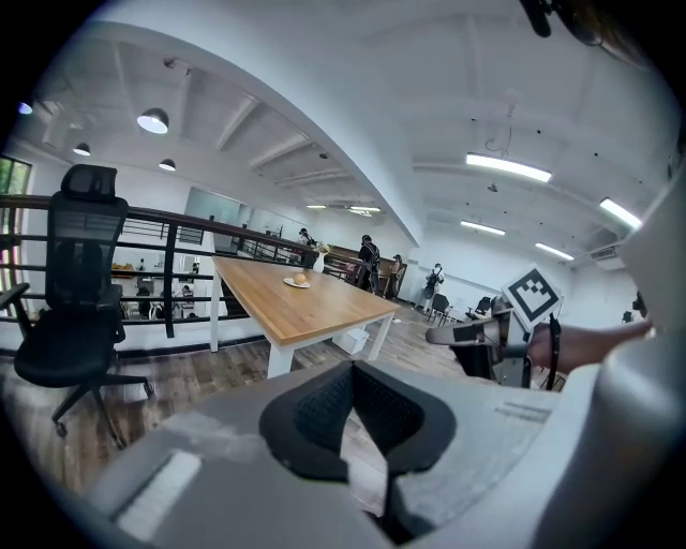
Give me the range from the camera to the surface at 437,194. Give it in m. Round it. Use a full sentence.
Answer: The surface at 437,194 is at a depth of 3.77 m.
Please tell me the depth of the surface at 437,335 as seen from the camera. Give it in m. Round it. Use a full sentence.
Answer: The camera sees the surface at 437,335 at a depth of 0.19 m.
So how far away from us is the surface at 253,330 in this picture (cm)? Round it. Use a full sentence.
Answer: Looking through the camera, the surface at 253,330 is about 139 cm away.
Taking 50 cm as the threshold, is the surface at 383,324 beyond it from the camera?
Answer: yes
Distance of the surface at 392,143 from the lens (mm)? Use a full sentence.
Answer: Seen from the camera, the surface at 392,143 lies at a depth of 2279 mm.
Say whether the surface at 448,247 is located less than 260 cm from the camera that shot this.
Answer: no
